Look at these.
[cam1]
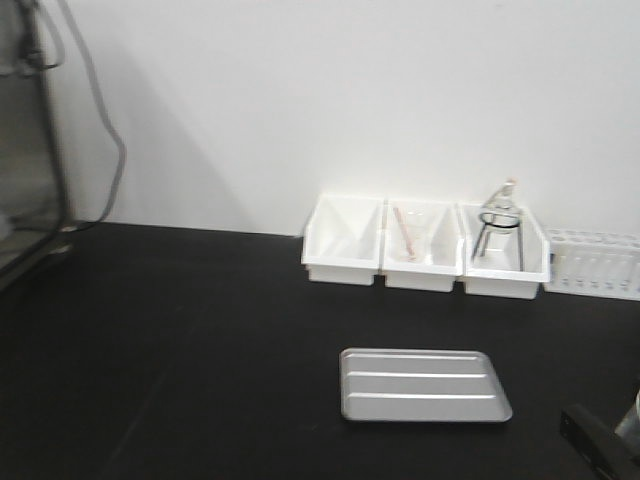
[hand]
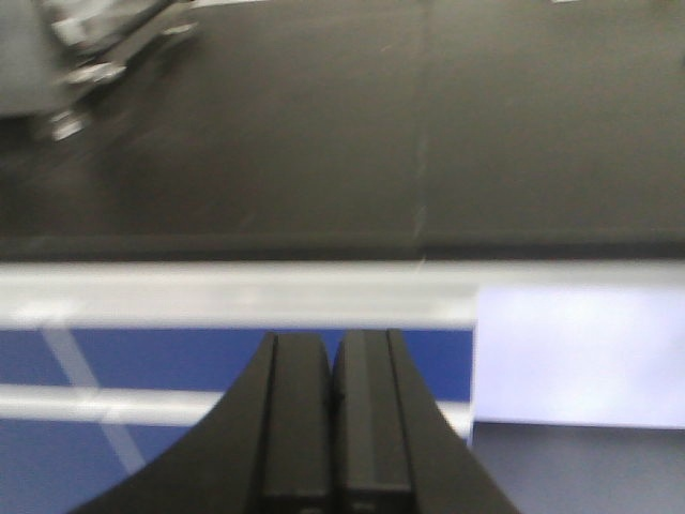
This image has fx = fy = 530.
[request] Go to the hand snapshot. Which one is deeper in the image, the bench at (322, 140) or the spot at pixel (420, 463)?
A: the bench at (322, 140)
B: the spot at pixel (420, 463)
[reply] A
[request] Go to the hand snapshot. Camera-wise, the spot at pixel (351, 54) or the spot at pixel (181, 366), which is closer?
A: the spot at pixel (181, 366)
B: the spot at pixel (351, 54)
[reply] A
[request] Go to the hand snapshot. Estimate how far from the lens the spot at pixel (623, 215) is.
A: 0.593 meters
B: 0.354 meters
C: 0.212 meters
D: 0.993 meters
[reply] B
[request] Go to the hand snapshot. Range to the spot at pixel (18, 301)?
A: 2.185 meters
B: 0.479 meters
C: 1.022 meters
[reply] B
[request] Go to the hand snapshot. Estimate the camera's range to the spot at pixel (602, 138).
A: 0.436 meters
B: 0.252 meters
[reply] A
